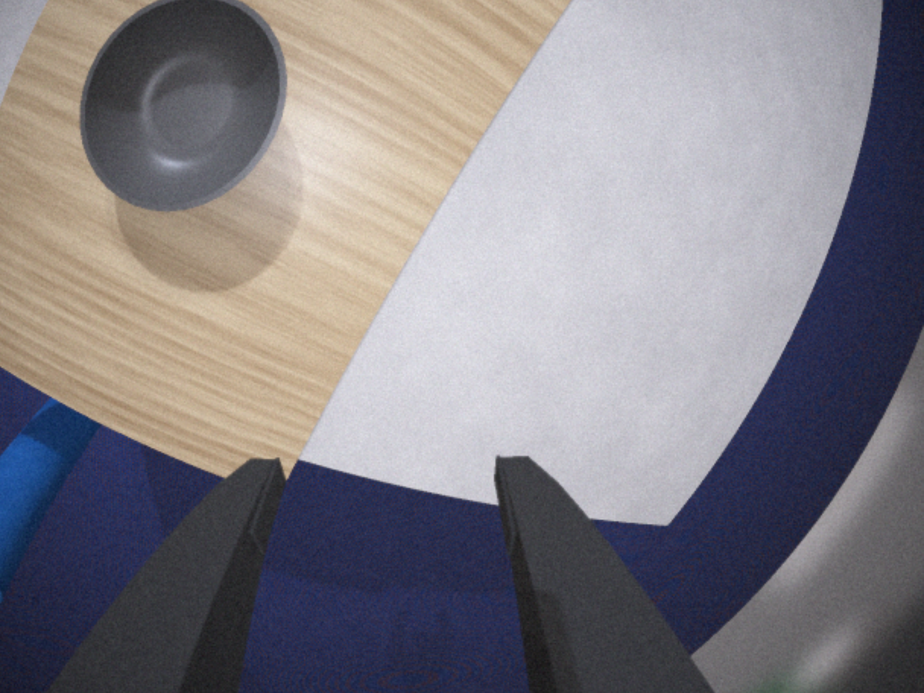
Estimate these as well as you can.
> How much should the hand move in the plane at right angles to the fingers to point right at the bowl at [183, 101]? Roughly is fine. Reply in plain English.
Roughly 10cm to the left and 12cm up.
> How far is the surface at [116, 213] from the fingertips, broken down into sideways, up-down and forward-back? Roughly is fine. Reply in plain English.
You'd move 14cm to the left, 7cm up and 8cm forward.
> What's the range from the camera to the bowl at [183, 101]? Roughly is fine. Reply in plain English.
Approximately 15cm.
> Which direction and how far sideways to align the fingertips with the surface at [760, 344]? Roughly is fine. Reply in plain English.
Approximately 32cm to the right.
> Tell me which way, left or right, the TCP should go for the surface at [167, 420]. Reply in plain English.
Confirmed: left.
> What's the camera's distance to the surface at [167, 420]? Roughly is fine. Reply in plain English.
Roughly 21cm.
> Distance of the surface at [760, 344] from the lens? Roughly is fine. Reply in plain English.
Maybe 32cm.
